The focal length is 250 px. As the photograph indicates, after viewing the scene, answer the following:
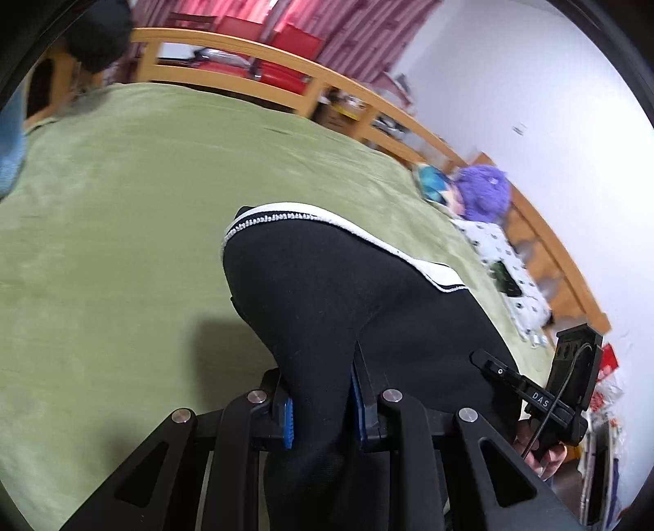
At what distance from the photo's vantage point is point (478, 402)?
0.519 feet

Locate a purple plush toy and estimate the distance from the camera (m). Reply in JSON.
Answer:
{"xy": [484, 192], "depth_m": 1.097}

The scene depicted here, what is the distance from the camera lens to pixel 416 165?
3.692ft

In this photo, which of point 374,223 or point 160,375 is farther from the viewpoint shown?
point 374,223

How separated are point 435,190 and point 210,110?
3.196 feet

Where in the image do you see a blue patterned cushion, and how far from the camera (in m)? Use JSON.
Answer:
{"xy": [433, 186], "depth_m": 1.029}

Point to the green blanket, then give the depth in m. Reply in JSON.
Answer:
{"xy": [123, 229], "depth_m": 0.272}

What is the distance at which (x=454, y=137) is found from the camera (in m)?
1.438

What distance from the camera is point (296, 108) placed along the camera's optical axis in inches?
31.75

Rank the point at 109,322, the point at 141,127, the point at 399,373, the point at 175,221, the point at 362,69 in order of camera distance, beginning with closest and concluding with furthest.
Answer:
the point at 399,373 → the point at 109,322 → the point at 175,221 → the point at 141,127 → the point at 362,69

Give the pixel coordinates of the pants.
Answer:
(339, 302)

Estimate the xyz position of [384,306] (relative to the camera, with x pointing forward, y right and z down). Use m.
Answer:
(0.151, 0.038, 0.014)

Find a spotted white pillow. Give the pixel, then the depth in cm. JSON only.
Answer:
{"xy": [505, 257], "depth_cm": 102.0}

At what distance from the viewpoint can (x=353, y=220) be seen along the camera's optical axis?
1.871 feet

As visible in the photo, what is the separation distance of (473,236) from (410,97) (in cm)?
154.0

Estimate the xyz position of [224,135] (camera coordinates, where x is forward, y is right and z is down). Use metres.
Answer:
(0.537, -0.255, -0.383)

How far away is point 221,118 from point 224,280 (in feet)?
1.864

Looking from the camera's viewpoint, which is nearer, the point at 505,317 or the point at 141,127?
the point at 141,127

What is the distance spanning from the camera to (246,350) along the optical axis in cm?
27.7

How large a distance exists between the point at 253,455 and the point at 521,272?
1449 mm

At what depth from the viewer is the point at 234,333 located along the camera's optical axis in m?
0.281

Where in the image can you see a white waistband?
[311, 217]

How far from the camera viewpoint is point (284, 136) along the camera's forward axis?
0.683m
